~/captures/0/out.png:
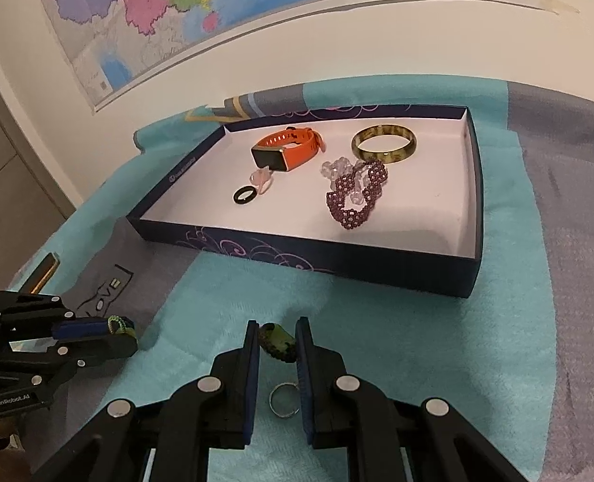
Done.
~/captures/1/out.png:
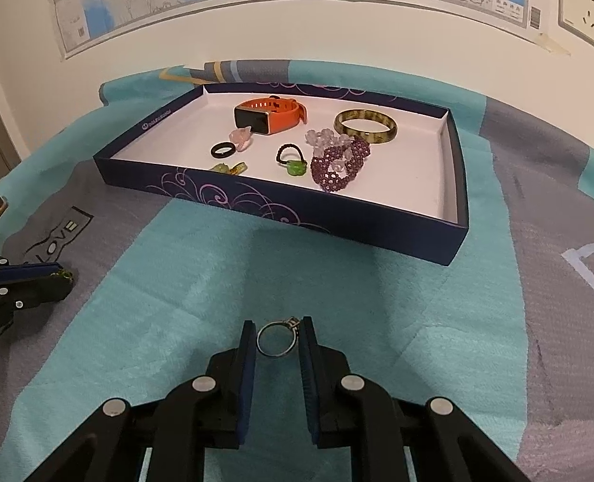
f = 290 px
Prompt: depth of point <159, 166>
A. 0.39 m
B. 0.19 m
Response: B.

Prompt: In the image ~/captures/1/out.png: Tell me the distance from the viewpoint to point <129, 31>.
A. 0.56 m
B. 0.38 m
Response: B.

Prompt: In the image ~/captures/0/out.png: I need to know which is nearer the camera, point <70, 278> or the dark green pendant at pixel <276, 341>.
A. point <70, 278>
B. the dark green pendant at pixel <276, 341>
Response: B.

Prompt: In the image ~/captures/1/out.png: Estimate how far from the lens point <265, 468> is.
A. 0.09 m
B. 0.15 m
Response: A.

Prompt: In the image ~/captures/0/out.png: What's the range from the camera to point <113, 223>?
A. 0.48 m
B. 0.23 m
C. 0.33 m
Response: C.

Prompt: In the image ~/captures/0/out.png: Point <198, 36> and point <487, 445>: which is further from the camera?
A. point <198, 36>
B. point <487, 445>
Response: A.

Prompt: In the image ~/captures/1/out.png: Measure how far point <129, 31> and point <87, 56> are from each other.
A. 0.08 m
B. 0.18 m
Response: B.

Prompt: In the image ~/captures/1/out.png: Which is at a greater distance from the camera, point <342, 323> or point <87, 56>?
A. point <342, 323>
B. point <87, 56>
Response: B.

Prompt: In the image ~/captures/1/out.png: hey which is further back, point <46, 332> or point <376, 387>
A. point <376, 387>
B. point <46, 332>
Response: B.

